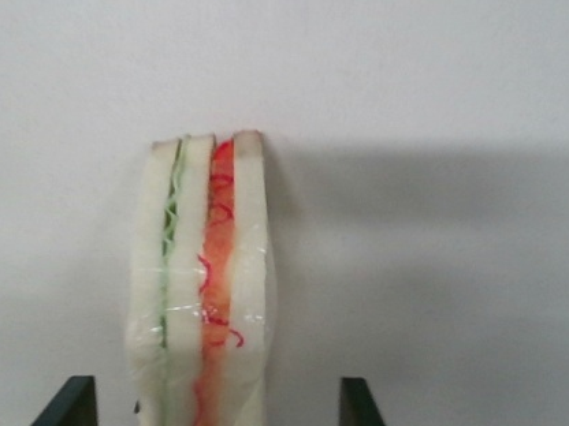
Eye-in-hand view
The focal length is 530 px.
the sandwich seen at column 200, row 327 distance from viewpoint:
174 millimetres
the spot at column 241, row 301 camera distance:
181 millimetres
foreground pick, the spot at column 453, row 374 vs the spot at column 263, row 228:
the spot at column 263, row 228
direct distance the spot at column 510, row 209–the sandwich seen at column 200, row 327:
141 millimetres
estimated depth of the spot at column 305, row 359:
252 millimetres
